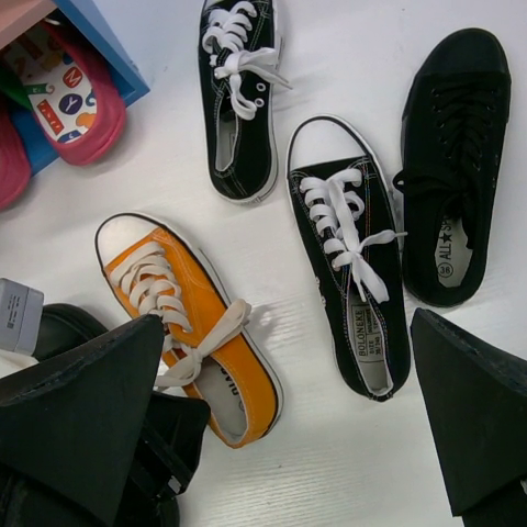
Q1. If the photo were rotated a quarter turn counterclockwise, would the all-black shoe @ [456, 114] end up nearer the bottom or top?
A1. Top.

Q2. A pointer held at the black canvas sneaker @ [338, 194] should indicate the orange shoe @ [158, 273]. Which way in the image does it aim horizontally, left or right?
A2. Left.

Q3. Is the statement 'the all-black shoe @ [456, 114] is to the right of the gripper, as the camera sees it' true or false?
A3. True.

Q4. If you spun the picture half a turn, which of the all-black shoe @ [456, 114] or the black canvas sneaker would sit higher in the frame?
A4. The black canvas sneaker.

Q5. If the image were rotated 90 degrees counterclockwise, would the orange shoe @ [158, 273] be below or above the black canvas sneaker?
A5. Below.

